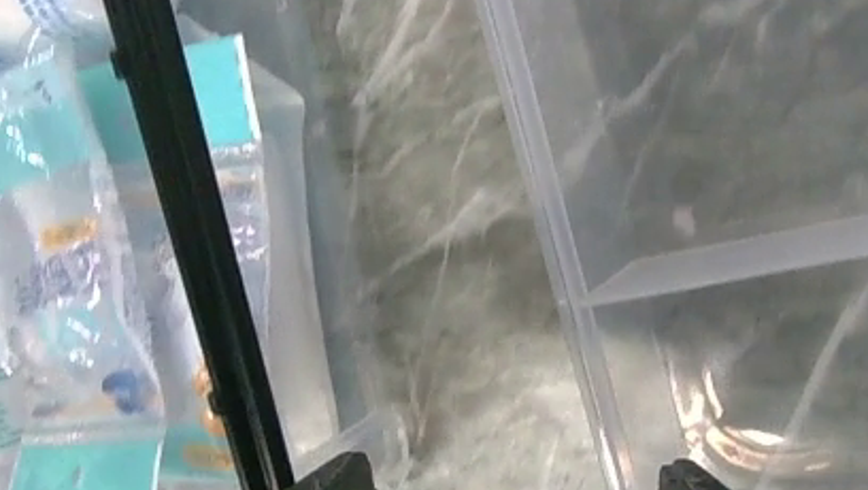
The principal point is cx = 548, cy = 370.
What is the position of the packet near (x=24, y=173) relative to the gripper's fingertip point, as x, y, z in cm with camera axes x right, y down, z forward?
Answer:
(-10.4, -5.7, 2.0)
